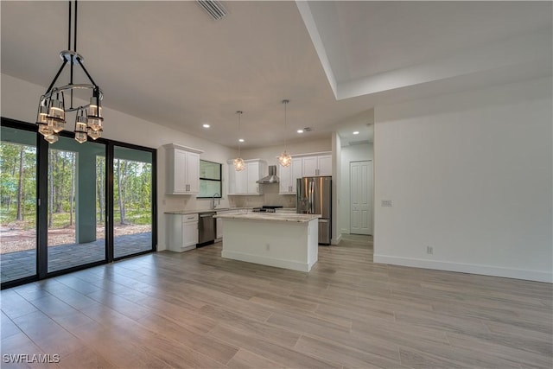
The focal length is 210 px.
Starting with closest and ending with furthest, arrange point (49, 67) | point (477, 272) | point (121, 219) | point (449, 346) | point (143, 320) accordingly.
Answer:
1. point (449, 346)
2. point (143, 320)
3. point (49, 67)
4. point (477, 272)
5. point (121, 219)

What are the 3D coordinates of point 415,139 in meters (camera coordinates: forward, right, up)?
(3.84, 2.53, 0.82)

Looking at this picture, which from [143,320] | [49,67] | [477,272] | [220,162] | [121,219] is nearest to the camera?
[143,320]

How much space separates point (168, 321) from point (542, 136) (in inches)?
222

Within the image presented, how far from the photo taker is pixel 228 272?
3570 mm

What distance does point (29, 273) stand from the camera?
322 centimetres

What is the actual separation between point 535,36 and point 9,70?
6.95 metres

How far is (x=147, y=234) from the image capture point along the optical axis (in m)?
4.94

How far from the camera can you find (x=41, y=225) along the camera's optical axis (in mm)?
3303

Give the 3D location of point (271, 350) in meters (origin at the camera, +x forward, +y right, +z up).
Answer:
(1.80, -0.04, -1.42)

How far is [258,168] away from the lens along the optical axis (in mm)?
6918

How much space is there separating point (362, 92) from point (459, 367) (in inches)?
141

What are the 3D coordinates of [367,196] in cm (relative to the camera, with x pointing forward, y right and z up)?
(690, 299, -40)

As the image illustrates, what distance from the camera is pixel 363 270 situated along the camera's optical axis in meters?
3.68

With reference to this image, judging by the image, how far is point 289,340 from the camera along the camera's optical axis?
191 centimetres

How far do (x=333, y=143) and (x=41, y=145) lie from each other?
5770 mm

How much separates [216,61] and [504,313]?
14.6ft

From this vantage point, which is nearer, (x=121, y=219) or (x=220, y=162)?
(x=121, y=219)

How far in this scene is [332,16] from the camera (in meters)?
2.32

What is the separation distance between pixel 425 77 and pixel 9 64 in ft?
18.9

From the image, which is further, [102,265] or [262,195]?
[262,195]

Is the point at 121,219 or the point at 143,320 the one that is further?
the point at 121,219

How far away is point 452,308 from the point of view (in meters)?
2.44
